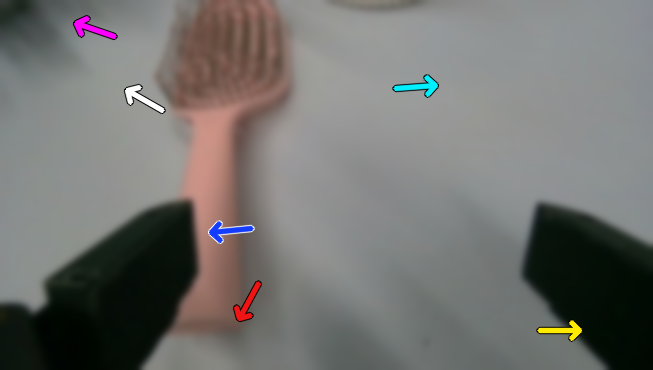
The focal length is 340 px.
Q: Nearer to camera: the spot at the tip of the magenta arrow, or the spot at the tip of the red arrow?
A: The closer one is the spot at the tip of the red arrow.
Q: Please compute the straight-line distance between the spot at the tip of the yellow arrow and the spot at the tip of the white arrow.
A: About 25.6 cm, straight-line.
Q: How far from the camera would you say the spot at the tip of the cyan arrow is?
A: Around 18.9 cm.
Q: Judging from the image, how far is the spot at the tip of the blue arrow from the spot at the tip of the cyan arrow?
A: Estimated: 14.3 cm.
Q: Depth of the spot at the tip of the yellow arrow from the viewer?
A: Close to 7.2 cm.
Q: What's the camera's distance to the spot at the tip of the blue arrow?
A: Approximately 12.8 cm.
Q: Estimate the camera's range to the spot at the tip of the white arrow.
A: Looks like 22.0 cm.
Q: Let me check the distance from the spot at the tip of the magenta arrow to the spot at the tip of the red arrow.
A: 29.9 cm
